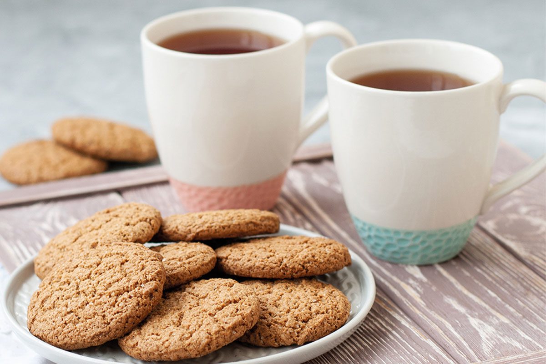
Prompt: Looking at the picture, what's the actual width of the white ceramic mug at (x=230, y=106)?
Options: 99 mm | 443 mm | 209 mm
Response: 99 mm

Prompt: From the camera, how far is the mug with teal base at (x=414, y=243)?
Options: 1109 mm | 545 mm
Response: 545 mm

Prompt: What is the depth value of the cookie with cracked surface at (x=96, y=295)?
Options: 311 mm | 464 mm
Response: 464 mm

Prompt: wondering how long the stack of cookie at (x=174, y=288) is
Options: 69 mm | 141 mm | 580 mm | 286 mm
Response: 141 mm

